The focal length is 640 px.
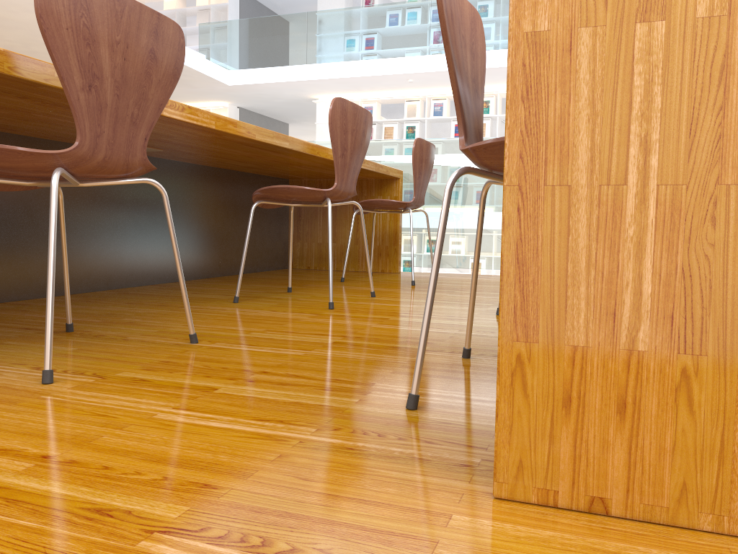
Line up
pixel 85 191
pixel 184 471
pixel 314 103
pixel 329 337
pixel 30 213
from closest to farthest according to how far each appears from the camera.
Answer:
pixel 184 471
pixel 329 337
pixel 30 213
pixel 85 191
pixel 314 103

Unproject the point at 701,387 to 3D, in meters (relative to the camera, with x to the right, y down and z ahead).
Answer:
(0.30, 0.10, 0.57)

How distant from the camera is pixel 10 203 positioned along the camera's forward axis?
6.94 feet

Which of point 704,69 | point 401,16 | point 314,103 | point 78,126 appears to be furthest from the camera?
point 314,103

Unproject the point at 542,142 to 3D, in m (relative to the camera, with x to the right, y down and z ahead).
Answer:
(0.16, -0.13, 0.60)

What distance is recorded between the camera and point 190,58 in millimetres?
8733

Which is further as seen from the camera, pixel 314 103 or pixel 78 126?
pixel 314 103

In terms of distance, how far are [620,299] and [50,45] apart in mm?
989

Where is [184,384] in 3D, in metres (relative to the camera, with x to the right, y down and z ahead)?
(-0.31, 0.18, 1.07)

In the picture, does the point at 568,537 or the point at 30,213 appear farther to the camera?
the point at 30,213

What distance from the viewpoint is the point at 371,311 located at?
80.9 inches

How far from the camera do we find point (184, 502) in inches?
24.4

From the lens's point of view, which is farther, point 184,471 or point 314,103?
point 314,103

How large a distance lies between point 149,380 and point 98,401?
0.14 metres

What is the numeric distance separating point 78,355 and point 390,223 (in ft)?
8.63

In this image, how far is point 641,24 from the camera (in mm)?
565

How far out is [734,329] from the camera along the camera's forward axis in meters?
0.56

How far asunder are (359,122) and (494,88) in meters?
7.73

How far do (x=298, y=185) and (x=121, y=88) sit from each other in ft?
9.05

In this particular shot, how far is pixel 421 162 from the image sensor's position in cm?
307

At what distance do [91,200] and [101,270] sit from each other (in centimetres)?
27

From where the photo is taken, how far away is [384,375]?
3.83 ft

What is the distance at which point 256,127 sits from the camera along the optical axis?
2.18m
